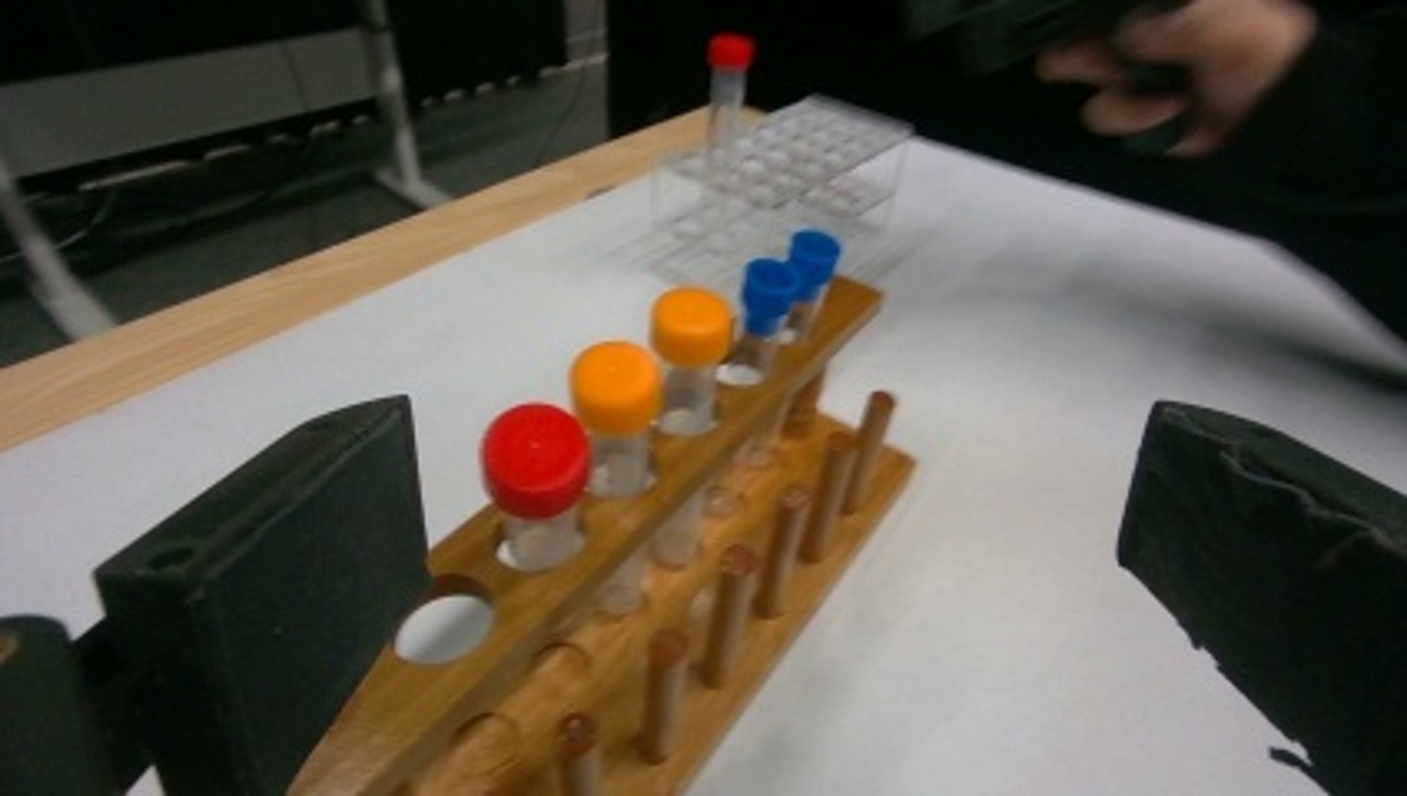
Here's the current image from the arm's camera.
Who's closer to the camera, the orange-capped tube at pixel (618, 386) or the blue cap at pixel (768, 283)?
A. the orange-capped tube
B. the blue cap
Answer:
A
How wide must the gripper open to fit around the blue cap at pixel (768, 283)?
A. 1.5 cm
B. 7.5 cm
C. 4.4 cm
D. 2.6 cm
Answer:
A
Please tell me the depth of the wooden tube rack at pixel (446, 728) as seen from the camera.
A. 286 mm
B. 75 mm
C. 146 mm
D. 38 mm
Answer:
C
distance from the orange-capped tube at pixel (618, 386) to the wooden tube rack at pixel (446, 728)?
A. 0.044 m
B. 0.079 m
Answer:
B
